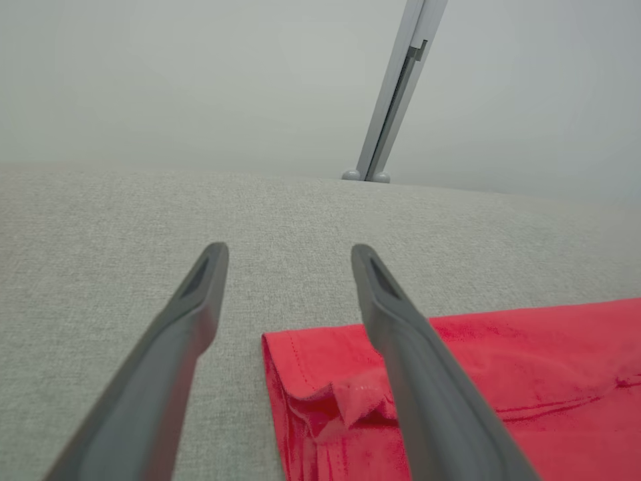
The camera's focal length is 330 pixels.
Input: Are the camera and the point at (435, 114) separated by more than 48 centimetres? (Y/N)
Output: Y
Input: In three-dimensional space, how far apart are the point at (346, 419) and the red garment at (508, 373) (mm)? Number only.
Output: 106
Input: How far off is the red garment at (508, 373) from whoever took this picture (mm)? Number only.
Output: 192
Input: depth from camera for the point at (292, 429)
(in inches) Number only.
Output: 6.0
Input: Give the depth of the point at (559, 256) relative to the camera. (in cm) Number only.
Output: 33.5
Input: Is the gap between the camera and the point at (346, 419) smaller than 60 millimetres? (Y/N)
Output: N
